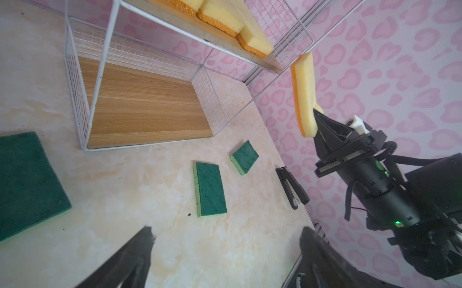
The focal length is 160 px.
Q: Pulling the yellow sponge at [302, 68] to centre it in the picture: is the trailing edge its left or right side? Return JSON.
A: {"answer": "right"}
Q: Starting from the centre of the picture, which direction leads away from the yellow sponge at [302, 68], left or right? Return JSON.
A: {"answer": "left"}
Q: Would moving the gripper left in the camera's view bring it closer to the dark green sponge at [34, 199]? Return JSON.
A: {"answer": "yes"}
